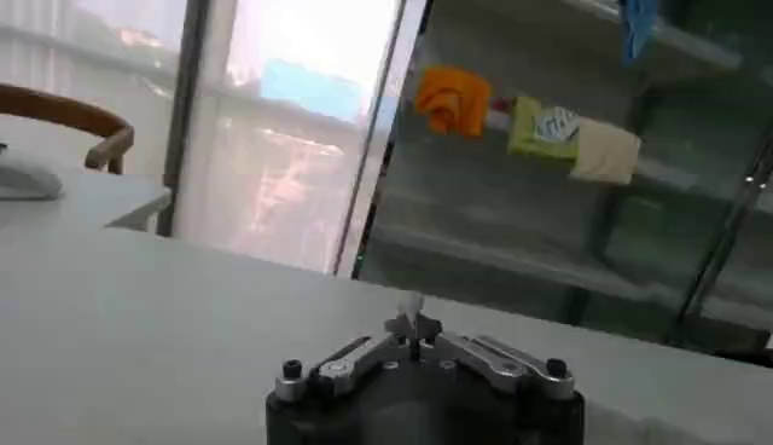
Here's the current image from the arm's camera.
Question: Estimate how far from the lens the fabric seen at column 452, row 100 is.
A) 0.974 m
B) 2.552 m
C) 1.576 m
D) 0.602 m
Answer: A) 0.974 m

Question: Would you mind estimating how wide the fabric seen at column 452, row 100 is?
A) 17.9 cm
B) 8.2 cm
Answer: A) 17.9 cm

